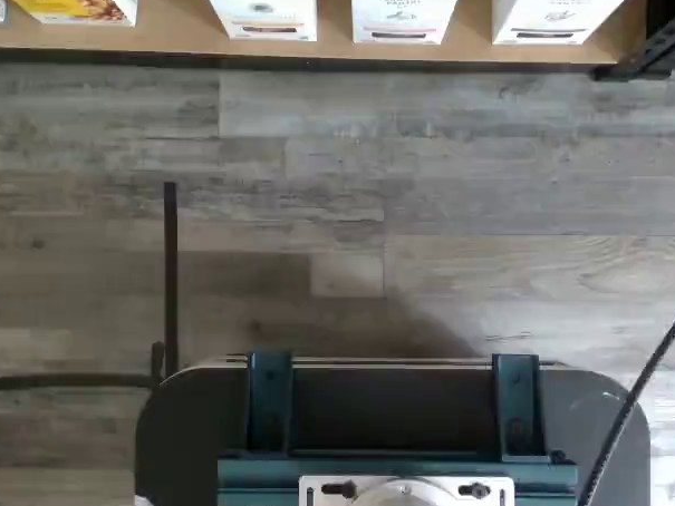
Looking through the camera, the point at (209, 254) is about 1.003 metres away.
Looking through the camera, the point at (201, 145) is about 1.007 metres away.
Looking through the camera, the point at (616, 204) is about 0.984 metres away.
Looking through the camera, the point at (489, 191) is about 0.990 metres away.
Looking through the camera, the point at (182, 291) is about 1.004 metres away.
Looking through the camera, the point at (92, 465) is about 1.001 metres away.
